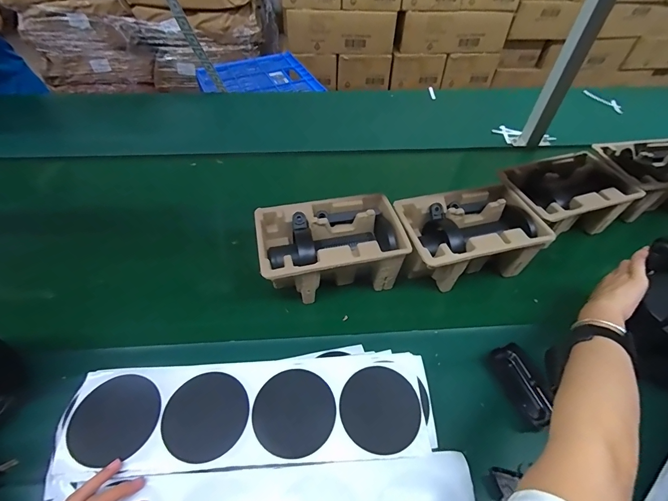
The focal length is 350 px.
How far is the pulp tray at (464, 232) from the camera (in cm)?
59.5
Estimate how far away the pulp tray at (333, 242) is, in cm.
57.2
